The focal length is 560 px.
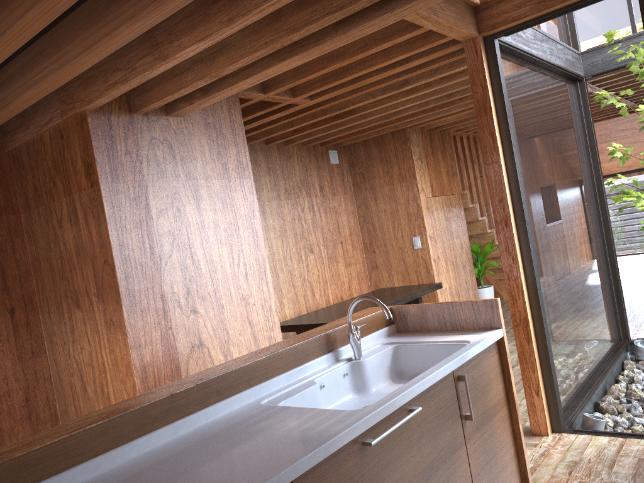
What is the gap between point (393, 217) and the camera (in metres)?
6.02

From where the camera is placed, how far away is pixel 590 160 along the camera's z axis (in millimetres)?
4733

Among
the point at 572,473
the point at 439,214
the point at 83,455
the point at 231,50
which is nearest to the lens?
the point at 83,455

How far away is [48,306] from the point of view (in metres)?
3.02

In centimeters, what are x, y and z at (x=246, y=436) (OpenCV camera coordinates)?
(-25, 56, 162)

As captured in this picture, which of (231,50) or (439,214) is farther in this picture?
(439,214)

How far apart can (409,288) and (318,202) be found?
1.33 metres

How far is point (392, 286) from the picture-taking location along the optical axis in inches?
241

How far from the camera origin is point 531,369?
3.18 m

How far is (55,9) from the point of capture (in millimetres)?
1576

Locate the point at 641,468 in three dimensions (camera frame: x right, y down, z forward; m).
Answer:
(1.46, 1.05, 2.63)

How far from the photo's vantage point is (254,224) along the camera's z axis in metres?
3.29

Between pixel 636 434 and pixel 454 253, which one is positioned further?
pixel 454 253

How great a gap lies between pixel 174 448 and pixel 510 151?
2398mm

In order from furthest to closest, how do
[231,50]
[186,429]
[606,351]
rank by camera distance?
[606,351]
[231,50]
[186,429]

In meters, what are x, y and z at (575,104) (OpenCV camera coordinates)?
(2.04, -1.17, 4.66)

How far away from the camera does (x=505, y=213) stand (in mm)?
3156

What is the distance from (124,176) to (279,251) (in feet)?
8.72

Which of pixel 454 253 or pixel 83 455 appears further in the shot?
pixel 454 253

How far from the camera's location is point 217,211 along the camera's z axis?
3088 millimetres

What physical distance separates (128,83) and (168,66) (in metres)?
0.23

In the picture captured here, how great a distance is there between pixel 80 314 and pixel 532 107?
3.06 metres

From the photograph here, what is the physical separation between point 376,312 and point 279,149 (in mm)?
3104
